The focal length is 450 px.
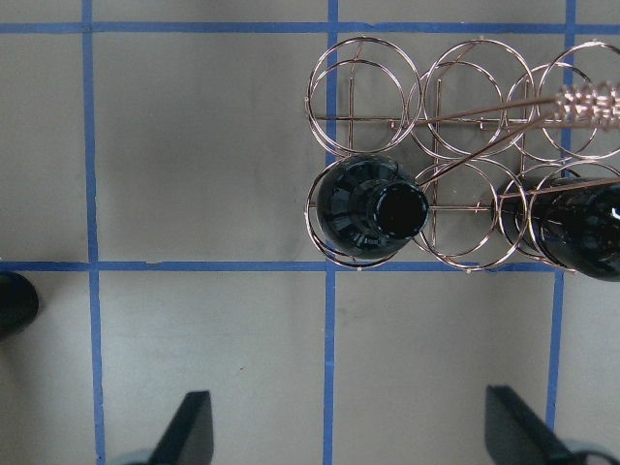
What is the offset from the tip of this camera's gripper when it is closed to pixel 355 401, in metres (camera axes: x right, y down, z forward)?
(0.031, 0.123, 0.316)

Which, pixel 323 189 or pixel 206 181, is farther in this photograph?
pixel 206 181

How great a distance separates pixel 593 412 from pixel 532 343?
104 millimetres

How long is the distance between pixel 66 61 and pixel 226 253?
248mm

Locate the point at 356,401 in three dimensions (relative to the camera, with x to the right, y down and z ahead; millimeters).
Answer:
(44, 183, 476)

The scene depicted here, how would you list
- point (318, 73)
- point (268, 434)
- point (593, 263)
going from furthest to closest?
point (268, 434)
point (318, 73)
point (593, 263)

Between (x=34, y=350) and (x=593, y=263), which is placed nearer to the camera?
(x=593, y=263)

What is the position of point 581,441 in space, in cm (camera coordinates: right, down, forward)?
(28.8, 22.9, 48.1)

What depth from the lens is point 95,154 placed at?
0.452m

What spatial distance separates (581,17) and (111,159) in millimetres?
491

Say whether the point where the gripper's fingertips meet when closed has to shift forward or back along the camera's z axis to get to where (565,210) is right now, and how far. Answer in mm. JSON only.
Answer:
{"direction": "forward", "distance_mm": 157}

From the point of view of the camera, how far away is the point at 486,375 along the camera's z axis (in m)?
0.474

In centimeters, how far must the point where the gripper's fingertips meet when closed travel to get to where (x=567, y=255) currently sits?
23.5

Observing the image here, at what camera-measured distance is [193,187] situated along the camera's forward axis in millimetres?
455

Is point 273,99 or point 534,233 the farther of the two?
point 273,99

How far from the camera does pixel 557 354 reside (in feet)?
1.549

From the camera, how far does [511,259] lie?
0.462 m

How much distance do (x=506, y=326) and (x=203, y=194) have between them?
13.50 inches

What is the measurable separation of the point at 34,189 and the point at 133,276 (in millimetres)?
133

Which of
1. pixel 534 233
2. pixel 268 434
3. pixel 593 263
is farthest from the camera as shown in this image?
pixel 268 434

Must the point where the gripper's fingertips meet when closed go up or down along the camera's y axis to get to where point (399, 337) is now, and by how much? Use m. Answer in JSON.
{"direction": "down", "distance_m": 0.053}

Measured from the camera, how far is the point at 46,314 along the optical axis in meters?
0.467

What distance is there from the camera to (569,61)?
44.7 cm

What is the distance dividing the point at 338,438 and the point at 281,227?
0.235 m

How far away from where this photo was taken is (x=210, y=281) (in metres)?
0.464

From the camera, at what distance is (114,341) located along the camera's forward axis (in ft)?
1.539

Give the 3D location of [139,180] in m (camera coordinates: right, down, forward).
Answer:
(-0.179, -0.050, 0.454)
